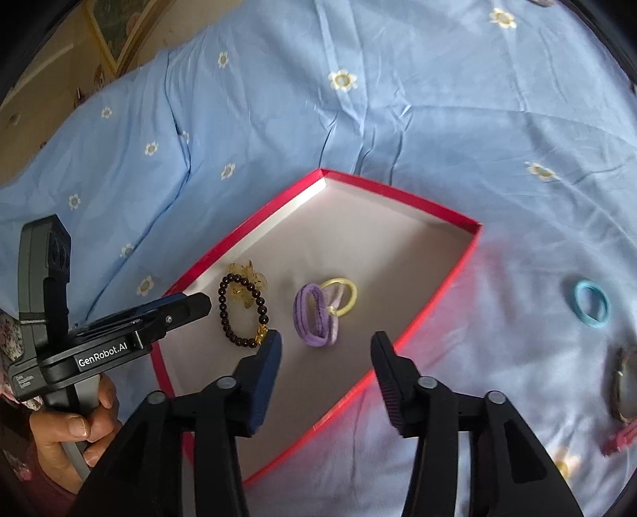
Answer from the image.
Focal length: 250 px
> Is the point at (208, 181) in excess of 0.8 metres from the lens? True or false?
False
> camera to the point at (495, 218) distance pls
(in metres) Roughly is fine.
Approximately 0.18 metres.
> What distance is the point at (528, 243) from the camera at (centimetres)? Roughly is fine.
It's about 15 centimetres away.
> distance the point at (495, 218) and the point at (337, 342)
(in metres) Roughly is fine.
~0.18 metres
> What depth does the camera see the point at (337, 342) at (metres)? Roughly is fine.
About 0.18 metres.
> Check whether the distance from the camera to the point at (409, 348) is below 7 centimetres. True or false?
False
